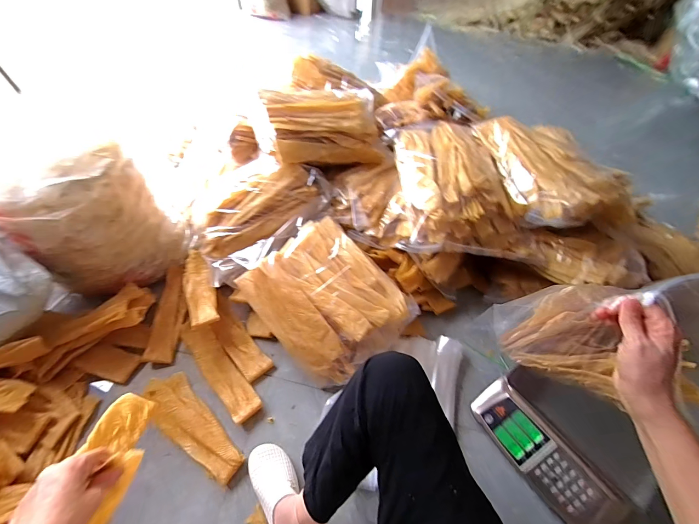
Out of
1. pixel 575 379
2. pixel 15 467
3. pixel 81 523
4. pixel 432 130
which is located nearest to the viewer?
pixel 81 523

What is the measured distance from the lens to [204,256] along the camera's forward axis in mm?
935

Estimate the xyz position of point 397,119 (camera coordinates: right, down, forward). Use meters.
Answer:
(0.184, -0.549, 1.201)

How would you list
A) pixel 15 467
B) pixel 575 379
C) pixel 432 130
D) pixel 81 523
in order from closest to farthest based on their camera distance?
pixel 81 523
pixel 575 379
pixel 15 467
pixel 432 130

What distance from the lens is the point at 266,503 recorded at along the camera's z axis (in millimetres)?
640

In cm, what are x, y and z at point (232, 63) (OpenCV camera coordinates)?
(-66.9, -113.6, 177.8)

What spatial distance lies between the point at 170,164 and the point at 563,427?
154.8 centimetres

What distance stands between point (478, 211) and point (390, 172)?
348 mm

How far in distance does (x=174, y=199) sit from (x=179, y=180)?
0.092 m

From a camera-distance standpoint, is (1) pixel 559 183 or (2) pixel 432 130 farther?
(2) pixel 432 130

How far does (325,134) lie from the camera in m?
1.016

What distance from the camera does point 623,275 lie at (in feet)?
2.613

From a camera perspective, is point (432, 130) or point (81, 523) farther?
point (432, 130)

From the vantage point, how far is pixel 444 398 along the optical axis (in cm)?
82.6

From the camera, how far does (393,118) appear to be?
1.204 m

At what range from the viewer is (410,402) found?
50.4 cm

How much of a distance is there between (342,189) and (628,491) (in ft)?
3.271

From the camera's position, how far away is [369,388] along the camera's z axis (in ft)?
1.725

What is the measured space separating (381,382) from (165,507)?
58.5 centimetres

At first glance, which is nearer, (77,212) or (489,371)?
(77,212)

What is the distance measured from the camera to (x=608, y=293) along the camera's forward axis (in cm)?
40.7

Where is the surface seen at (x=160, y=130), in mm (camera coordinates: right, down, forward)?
(-788, -549, 1294)

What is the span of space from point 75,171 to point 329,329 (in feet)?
2.439
